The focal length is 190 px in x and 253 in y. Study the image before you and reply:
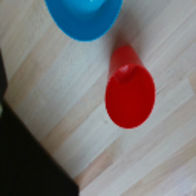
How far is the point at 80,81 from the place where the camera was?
1.176 feet

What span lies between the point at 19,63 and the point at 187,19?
29.7 centimetres

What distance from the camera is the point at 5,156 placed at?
1.106ft

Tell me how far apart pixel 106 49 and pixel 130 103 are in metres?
0.084

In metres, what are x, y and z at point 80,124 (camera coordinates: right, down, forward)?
(-0.037, 0.042, 0.393)

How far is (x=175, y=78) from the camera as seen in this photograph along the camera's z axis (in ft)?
1.155

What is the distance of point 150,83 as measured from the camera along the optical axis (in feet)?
0.920

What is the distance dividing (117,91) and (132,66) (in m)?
0.047

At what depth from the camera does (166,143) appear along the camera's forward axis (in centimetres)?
40.6

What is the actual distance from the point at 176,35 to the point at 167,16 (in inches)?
1.23

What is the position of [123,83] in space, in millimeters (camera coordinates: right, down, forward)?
(46, -20, 348)

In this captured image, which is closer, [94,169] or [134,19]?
[134,19]

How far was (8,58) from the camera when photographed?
1.131ft

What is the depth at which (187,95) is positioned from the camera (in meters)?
0.364

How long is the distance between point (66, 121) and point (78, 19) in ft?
0.527

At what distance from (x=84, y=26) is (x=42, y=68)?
0.345 feet

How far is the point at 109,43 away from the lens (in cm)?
33.1

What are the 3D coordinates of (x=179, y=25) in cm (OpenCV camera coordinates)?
(13.5, -9.0, 31.7)

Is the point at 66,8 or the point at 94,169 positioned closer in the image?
the point at 66,8

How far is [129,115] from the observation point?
0.298m
